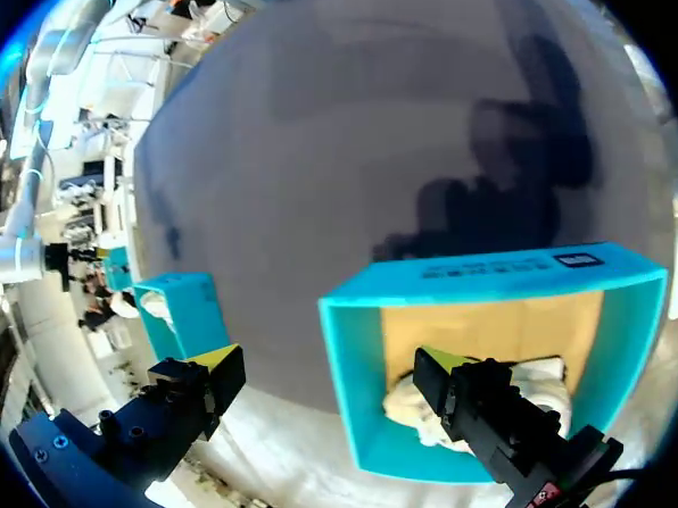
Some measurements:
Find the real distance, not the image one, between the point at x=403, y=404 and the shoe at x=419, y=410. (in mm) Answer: ~27 millimeters
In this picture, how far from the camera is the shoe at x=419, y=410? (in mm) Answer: ~263 millimeters
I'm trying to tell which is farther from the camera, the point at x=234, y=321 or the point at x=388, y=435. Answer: The point at x=234, y=321
